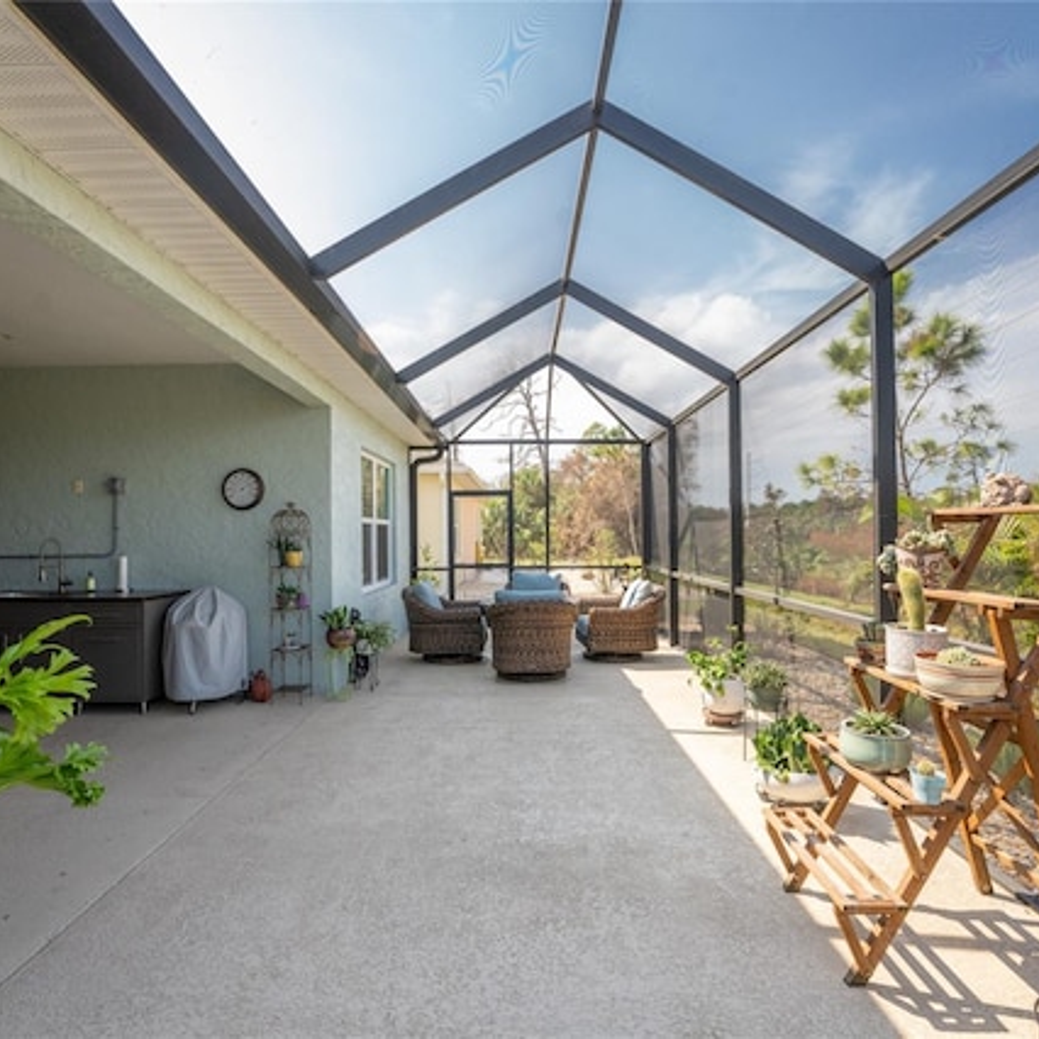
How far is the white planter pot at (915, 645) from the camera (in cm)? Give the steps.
Edge pixels: (884, 643), (948, 643)
Physical size: about 21.6 cm
Size in pixels = 948 - 884 = 64 px
Focal length: about 690 px
Depth = focal length * physical size / size in pixels = 690 * 21.6 / 64 = 232.9 cm
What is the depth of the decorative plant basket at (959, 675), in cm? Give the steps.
Edge pixels: (915, 664), (1004, 687)
Physical size: about 27.1 cm
Size in pixels = sqrt((1004 - 915)^2 + (687 - 664)^2) = 92 px
Depth = focal length * physical size / size in pixels = 690 * 27.1 / 92 = 203.2 cm
